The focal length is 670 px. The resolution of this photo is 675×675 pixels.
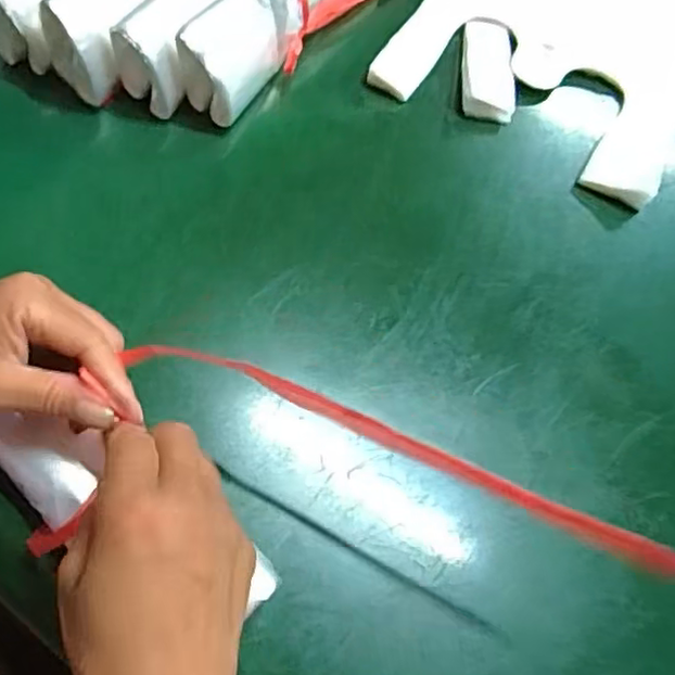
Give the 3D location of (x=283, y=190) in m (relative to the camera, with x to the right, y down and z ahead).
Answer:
(-0.040, -0.096, 0.438)

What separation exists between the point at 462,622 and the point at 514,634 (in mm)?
25

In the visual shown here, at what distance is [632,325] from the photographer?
44.9 cm

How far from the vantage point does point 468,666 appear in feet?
1.12

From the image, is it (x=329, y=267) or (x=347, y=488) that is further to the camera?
(x=329, y=267)

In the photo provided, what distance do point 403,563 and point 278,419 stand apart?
9.5cm

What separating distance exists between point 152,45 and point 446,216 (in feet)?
0.72

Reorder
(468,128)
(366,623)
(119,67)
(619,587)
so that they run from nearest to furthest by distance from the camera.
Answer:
(366,623), (619,587), (119,67), (468,128)

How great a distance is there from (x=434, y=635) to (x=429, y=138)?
0.31 metres

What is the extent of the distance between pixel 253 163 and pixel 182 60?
8.0 centimetres

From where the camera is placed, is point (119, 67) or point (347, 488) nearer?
point (347, 488)

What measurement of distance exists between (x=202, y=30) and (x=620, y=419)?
1.107 feet

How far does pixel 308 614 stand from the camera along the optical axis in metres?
0.33

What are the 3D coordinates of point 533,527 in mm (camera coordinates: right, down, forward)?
(94, 98, 377)

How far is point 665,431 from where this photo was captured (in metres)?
0.42

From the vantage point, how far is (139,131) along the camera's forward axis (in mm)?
435

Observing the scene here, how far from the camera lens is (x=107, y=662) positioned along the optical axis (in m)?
0.22

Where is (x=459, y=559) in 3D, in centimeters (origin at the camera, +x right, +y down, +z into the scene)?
(5.5, 11.2, 36.1)

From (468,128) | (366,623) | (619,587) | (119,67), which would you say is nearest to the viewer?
(366,623)

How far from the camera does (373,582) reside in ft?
1.14

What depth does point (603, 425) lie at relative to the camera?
413 mm

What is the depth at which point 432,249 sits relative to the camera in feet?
1.45

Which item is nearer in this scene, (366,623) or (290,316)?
(366,623)
